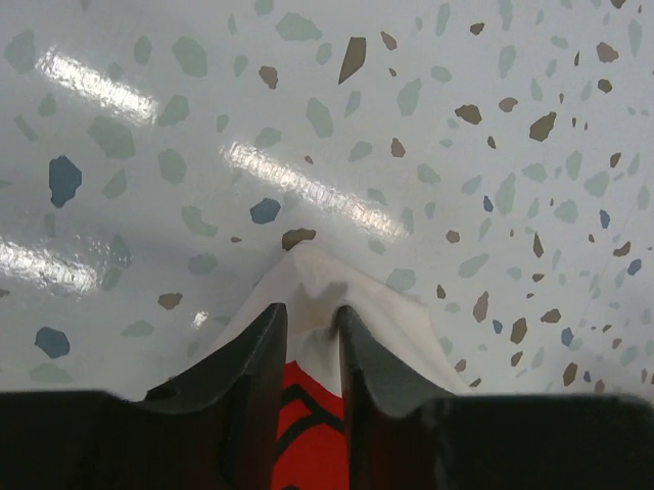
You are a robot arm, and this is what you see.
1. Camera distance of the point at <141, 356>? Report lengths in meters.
approx. 0.194 m
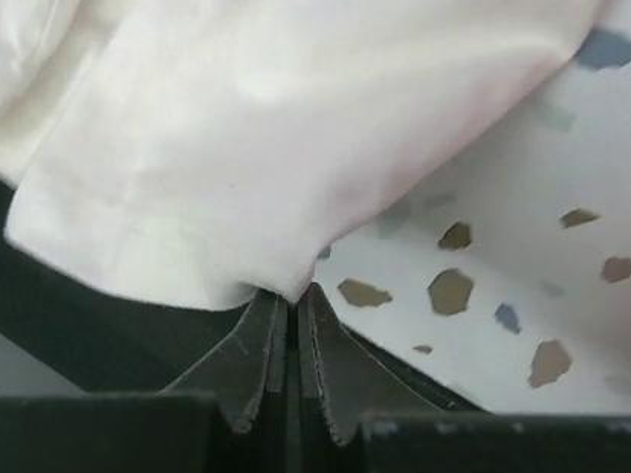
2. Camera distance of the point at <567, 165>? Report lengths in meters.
approx. 0.174 m
